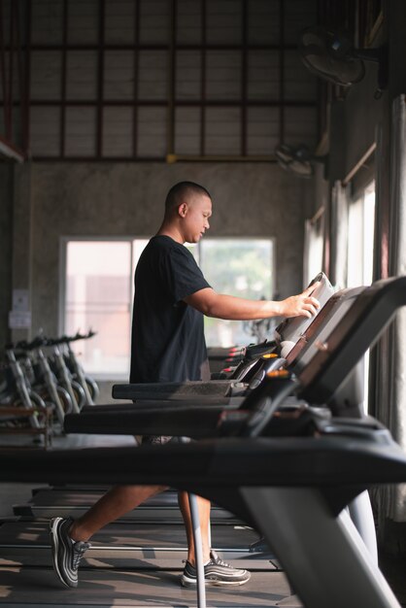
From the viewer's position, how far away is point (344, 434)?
131 cm

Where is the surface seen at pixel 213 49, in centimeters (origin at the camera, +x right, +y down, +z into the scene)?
(14, -343, 1180)

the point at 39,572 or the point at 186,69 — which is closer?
the point at 39,572

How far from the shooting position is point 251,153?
11750 mm

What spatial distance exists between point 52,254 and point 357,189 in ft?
17.7

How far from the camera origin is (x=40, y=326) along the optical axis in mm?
11711

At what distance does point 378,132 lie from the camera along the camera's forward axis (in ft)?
18.3

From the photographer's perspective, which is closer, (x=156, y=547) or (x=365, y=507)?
(x=365, y=507)

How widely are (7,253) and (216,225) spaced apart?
2842 millimetres

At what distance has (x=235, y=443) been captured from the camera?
4.06 feet

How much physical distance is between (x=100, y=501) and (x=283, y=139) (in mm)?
9404

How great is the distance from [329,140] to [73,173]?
15.3 ft

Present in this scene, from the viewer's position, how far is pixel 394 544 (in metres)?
4.19

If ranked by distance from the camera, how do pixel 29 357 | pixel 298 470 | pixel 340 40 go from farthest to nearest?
pixel 29 357 → pixel 340 40 → pixel 298 470

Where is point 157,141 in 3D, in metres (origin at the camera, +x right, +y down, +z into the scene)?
(-0.61, -2.19, 11.80)

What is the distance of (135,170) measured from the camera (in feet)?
38.7

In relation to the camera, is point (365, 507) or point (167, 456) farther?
point (365, 507)

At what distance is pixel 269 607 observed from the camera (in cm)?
282

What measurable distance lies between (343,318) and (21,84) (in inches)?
435

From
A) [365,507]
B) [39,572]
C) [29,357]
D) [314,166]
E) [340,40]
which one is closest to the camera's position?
[365,507]

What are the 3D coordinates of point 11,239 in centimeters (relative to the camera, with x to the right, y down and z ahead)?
(-259, -87, 1183)

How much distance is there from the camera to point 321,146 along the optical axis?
401 inches

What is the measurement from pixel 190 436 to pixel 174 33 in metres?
10.8
